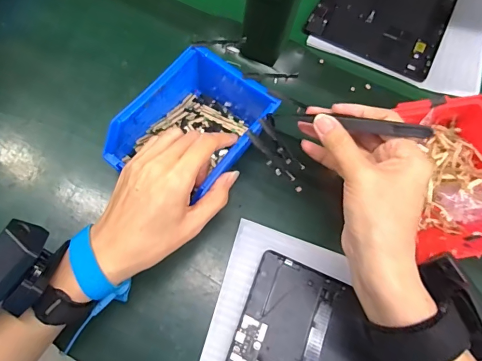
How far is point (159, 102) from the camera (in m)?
0.333
